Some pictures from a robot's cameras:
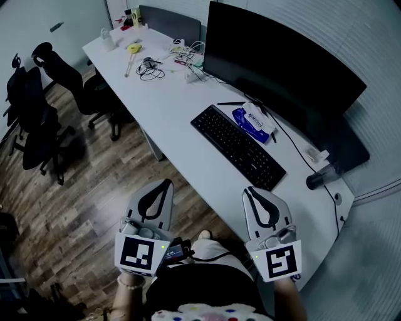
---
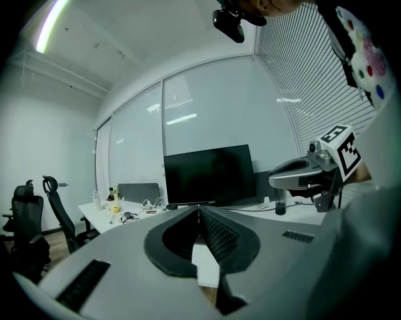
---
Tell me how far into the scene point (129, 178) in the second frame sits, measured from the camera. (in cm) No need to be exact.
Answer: 110 cm
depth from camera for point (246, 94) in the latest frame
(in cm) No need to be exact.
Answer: 75 cm
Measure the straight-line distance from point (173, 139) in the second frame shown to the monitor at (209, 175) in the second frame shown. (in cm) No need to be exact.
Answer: 56 cm
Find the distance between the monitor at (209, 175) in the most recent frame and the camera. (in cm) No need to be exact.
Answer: 61 cm
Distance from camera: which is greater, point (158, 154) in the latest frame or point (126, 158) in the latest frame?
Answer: point (126, 158) in the latest frame
